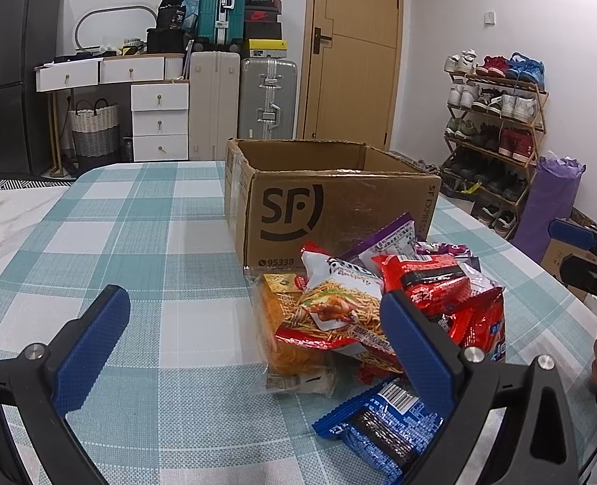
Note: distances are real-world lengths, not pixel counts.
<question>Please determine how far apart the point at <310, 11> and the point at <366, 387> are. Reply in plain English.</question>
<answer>Looks like 3.15 m.</answer>
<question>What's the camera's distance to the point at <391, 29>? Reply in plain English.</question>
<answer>I'd say 2.71 m.</answer>
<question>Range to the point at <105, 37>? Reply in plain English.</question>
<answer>It's roughly 1.72 m from the lens.</answer>
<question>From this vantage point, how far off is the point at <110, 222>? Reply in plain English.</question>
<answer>It's roughly 0.34 m from the lens.</answer>
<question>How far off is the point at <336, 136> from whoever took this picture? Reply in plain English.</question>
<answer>The camera is 3.14 m from the point at <336, 136>.</answer>
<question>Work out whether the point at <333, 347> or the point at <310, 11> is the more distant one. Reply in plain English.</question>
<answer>The point at <310, 11> is further.</answer>
